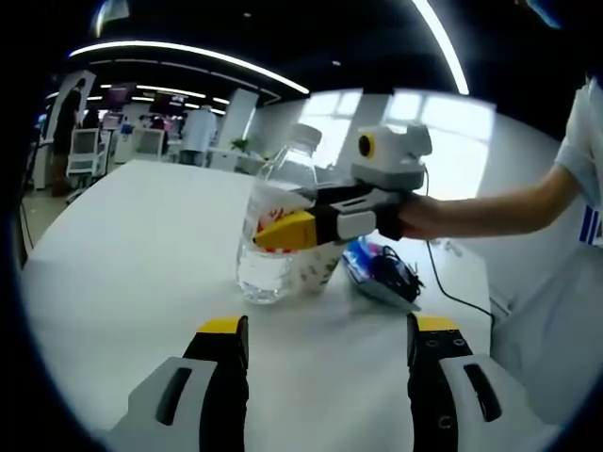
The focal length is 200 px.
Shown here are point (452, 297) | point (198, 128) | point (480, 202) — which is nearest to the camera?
point (480, 202)

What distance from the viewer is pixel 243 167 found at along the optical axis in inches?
166.85

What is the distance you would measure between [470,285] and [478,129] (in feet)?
8.16

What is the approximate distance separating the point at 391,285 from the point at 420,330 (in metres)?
0.20

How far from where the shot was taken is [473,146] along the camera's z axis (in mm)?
1812

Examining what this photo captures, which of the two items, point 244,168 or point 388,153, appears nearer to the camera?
point 388,153

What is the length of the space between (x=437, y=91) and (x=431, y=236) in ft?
10.49

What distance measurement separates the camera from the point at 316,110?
386.6 cm

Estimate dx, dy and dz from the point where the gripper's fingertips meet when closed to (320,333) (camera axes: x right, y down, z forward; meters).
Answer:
(0.002, 0.052, 0.057)

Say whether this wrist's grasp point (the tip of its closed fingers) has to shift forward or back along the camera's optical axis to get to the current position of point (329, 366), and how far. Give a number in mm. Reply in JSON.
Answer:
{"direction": "forward", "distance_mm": 20}

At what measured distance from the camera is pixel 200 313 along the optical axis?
5.79 inches

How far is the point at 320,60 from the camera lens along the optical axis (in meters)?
2.77

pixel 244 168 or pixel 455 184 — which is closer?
pixel 455 184

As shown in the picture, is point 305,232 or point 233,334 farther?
point 305,232

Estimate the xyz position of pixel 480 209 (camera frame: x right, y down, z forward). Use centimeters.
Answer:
(19.0, -2.6, 18.3)

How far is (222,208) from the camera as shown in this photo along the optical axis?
0.41 m

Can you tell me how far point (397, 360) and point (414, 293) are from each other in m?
0.14

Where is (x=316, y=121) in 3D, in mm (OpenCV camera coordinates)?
(-109, -2354, 3851)

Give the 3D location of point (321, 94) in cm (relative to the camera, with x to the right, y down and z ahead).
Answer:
(1.3, -309.8, 377.2)

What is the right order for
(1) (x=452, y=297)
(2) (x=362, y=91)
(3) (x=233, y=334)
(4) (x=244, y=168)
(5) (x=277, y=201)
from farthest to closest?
1. (4) (x=244, y=168)
2. (2) (x=362, y=91)
3. (1) (x=452, y=297)
4. (5) (x=277, y=201)
5. (3) (x=233, y=334)

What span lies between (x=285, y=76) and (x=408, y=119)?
271.7 cm

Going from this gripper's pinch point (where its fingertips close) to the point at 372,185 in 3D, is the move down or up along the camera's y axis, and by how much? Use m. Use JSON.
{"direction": "up", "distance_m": 0.100}

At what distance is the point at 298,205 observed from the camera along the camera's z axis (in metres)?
0.16

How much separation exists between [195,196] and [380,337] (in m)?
0.49

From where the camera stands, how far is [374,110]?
9.377 feet

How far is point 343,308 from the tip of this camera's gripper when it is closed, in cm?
12.2

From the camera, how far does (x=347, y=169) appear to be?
325.8 cm
